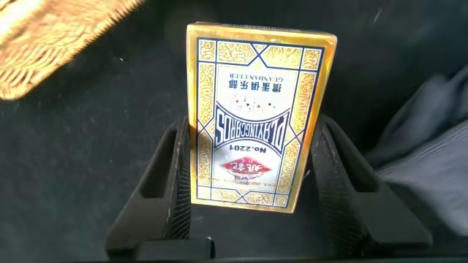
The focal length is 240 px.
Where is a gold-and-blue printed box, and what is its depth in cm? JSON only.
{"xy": [259, 68], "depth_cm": 9.5}
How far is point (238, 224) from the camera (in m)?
0.208
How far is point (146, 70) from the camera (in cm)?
17.9
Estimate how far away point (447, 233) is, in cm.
19.9
